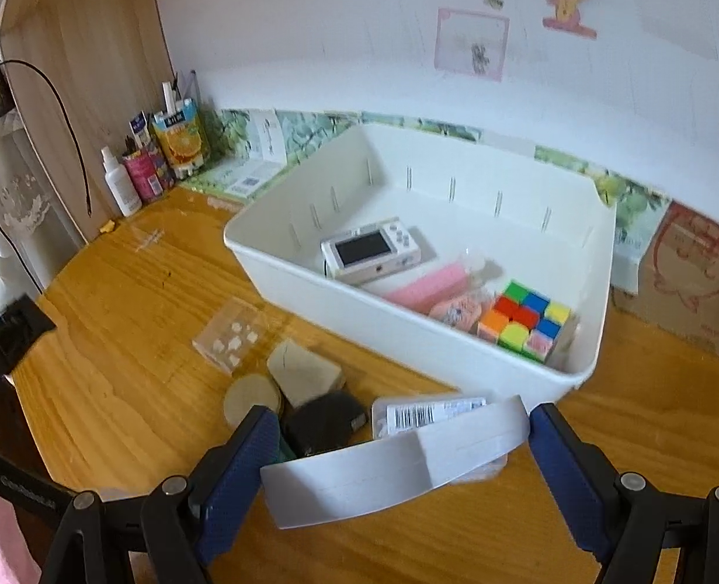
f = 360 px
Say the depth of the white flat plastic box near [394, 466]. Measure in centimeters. 9.1 cm
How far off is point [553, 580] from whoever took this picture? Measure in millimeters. 156 mm
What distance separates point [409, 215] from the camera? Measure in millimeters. 408 mm
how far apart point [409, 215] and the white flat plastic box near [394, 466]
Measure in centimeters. 34.9 cm
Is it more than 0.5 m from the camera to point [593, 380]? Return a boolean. false
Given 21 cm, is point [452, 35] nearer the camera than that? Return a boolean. false
